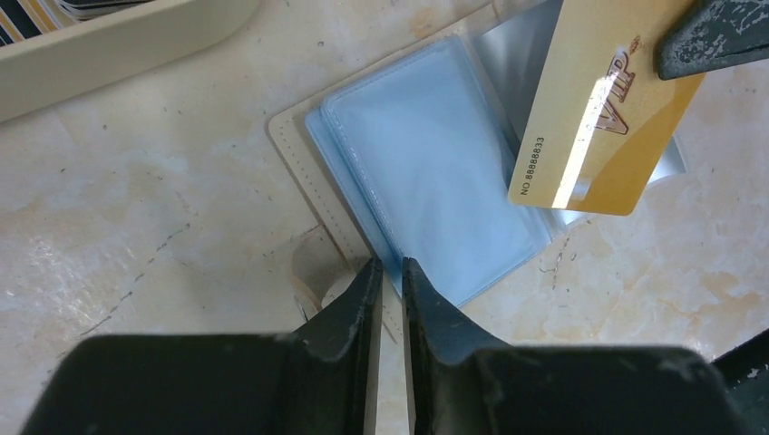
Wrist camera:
Relative to the gripper, the stiff gold card at (598, 118) is on the right.
The tray at (118, 50) is located 106 millimeters from the end effector's fingertips.
The stiff gold card at (598, 118) lies ahead of the gripper tips, along the gripper axis, by 37 millimeters.
